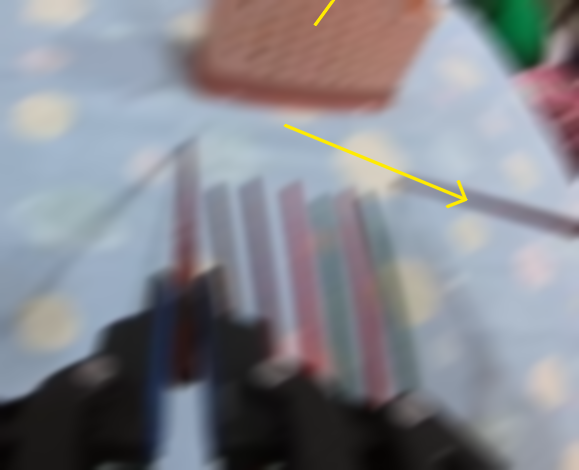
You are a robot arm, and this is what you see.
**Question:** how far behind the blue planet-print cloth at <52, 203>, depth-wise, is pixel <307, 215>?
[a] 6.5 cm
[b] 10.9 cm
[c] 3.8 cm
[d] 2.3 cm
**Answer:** a

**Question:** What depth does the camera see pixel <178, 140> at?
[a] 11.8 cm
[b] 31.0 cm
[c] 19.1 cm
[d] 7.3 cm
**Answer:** b

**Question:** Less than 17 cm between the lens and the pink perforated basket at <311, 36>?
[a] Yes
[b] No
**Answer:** b

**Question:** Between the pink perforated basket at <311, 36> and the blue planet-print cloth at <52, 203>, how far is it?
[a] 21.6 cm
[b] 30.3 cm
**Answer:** a

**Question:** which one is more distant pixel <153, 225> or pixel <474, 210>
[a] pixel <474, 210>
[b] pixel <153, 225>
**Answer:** a

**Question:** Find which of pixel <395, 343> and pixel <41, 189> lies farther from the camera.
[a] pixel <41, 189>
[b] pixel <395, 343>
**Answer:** b

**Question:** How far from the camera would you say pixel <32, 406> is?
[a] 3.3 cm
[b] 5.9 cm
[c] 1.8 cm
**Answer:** b

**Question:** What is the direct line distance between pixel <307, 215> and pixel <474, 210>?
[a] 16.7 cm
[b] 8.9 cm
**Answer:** a

